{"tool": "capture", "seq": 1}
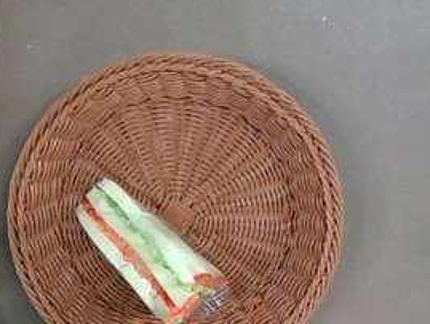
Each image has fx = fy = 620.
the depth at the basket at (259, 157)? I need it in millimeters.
Roughly 575 mm.
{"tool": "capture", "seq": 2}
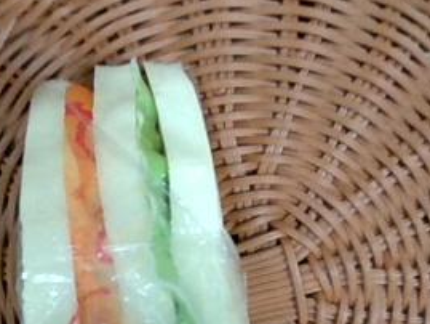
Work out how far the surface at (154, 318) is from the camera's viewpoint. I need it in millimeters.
Roughly 132 mm.
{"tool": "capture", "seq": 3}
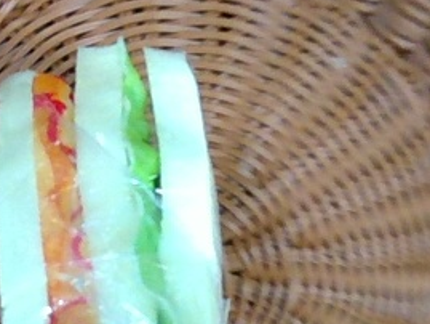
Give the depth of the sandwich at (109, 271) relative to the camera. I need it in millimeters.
Roughly 116 mm.
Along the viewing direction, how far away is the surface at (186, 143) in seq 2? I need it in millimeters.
Roughly 163 mm.
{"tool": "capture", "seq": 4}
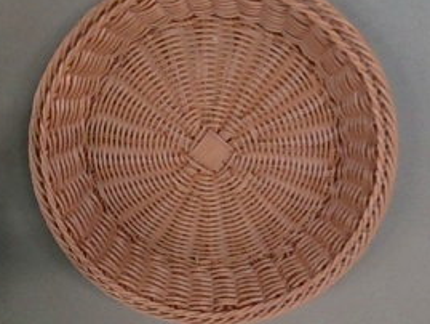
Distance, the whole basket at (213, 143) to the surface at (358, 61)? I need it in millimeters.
Roughly 135 mm.
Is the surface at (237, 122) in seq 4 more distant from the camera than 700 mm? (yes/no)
No.
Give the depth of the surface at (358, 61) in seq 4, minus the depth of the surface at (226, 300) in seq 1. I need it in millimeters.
-113 mm.
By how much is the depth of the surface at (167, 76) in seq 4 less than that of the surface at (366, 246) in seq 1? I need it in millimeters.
81 mm.
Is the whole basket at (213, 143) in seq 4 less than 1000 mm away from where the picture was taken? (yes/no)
Yes.
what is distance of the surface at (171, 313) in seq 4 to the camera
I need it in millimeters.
Roughly 532 mm.
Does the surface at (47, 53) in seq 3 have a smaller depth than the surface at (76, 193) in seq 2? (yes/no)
No.
